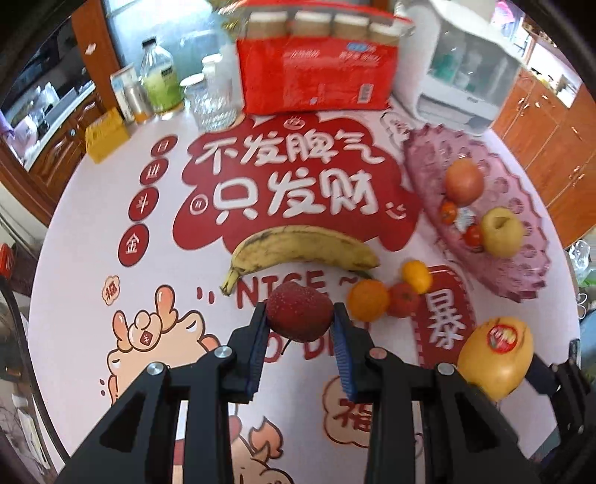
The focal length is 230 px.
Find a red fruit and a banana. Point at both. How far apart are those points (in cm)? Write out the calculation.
Red fruit: at (298, 313), depth ≈ 10.7 cm
Banana: at (282, 244), depth ≈ 21.4 cm
Difference in the image plane ≈ 3.9 cm
Depth difference = 21.4 − 10.7 = 10.7 cm
Straight-line distance = √(difference in the image plane² + depth difference²) = √(3.9² + 10.7²) = 11.4 cm
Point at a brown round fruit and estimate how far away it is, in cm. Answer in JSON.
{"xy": [464, 180], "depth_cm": 23.3}
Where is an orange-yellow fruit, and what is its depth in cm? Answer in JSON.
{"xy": [367, 301], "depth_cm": 19.3}
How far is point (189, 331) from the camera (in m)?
0.207
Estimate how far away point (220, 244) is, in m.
0.249
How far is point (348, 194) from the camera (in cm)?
28.1
